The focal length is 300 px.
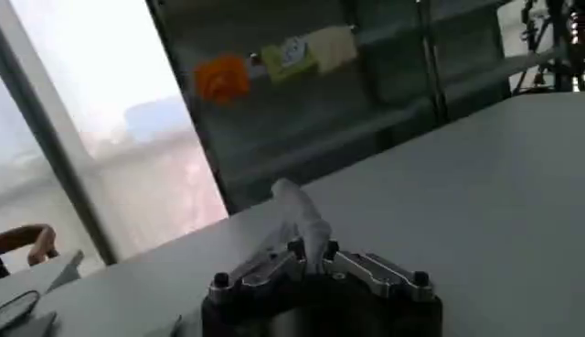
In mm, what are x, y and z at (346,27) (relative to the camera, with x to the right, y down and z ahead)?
(211, -569, 1188)

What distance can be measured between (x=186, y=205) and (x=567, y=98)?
1.610 meters

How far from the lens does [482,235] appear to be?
0.329 metres

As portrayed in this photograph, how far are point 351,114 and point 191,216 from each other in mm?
1040

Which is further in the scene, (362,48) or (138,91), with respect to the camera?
(138,91)

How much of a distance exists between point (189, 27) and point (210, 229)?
112.1cm

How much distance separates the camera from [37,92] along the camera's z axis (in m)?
1.403

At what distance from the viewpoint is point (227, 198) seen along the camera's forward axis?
105.0 cm

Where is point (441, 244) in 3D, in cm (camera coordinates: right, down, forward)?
(16.6, 8.1, 33.8)

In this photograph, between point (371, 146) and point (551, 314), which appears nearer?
point (551, 314)

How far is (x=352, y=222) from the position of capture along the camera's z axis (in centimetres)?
44.6

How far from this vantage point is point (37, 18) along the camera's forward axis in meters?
1.347

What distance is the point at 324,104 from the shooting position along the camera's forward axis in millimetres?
1592

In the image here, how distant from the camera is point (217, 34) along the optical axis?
1.393 meters

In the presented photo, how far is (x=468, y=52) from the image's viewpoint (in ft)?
6.046

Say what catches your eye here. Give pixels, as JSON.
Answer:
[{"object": "shirt", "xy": [298, 220]}]

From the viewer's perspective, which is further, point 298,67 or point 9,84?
point 9,84

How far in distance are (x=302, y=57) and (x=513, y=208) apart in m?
0.940
